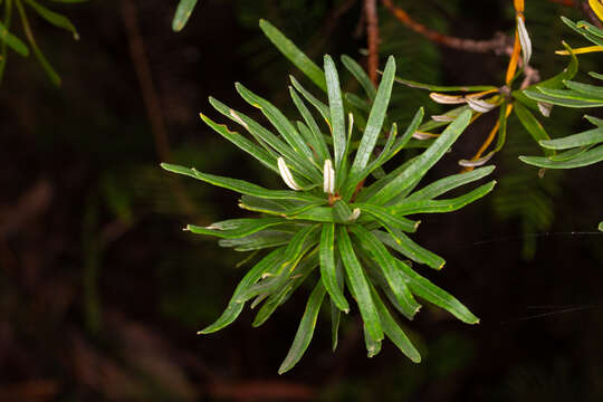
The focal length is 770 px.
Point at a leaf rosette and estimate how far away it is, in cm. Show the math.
Location: (336, 213)
Endpoints: (289, 49), (373, 354)
Size in pixels = √((373 - 289)² + (354 - 49)²) = 316 px
Physical size ≈ 7.8 cm
Distance = focal length · physical size / size in pixels = 770 · 7.8 / 316 = 19.0 cm
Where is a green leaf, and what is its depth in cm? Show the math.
Location: (240, 185)
Endpoints: (161, 166), (321, 201)
Size in pixels = √((321 - 161)² + (201 - 166)²) = 164 px
Physical size ≈ 3.9 cm
Distance = focal length · physical size / size in pixels = 770 · 3.9 / 164 = 18.3 cm
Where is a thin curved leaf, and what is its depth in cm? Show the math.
Location: (304, 328)
Endpoints: (281, 373), (322, 283)
Size in pixels = √((322 - 281)² + (373 - 283)²) = 99 px
Physical size ≈ 2.4 cm
Distance = focal length · physical size / size in pixels = 770 · 2.4 / 99 = 18.7 cm
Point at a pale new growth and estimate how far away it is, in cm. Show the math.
Location: (524, 39)
Endpoints: (519, 16), (527, 64)
Size in pixels = √((527 - 519)² + (64 - 16)²) = 49 px
Physical size ≈ 1.2 cm
Distance = focal length · physical size / size in pixels = 770 · 1.2 / 49 = 18.9 cm
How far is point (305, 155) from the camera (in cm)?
19.4
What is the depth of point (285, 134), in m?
0.19
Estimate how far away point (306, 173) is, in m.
0.19
